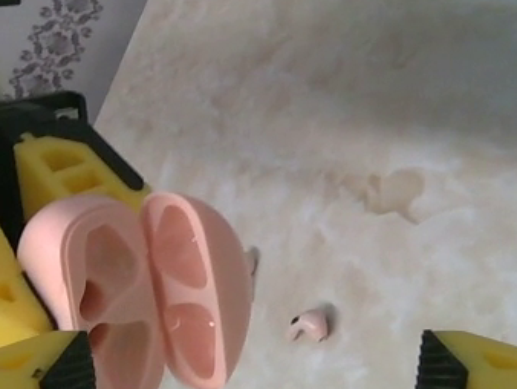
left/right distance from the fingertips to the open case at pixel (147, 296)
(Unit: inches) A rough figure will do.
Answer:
1 in left
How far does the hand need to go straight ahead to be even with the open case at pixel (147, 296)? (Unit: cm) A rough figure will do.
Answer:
3 cm
